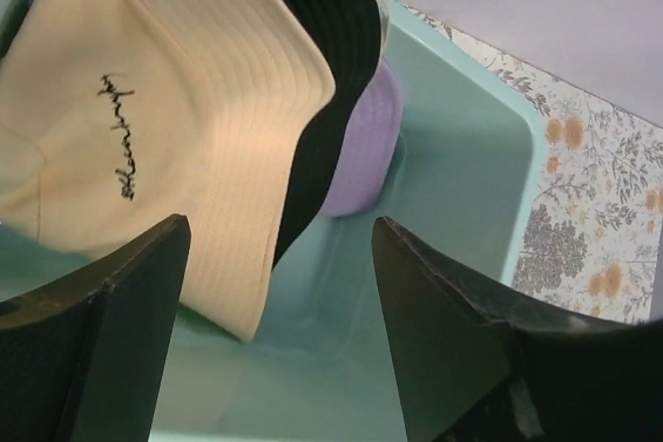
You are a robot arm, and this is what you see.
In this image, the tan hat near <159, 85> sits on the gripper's left.
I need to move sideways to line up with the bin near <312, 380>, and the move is 18 millimetres right.
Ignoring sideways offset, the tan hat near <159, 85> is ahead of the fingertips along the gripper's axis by 82 millimetres.
